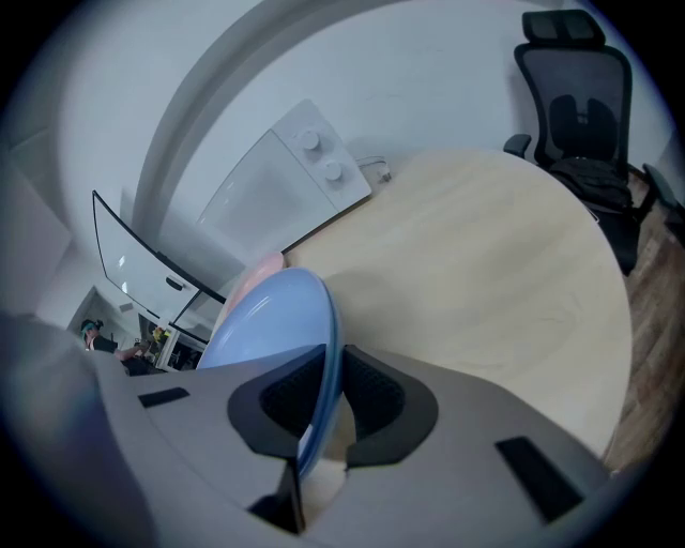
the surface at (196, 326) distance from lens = 1843 mm
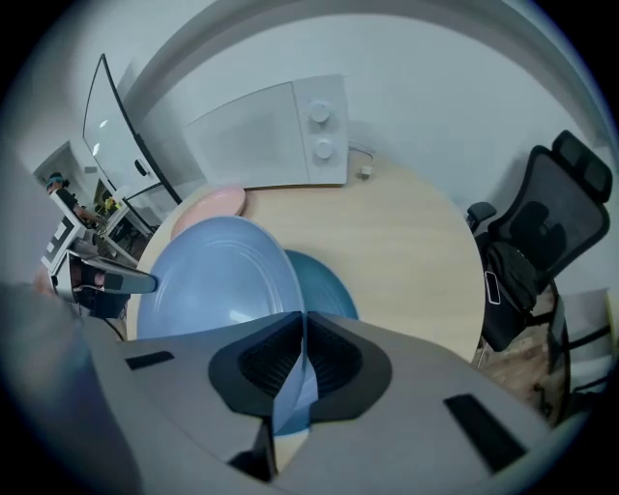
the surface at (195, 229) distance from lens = 159 mm
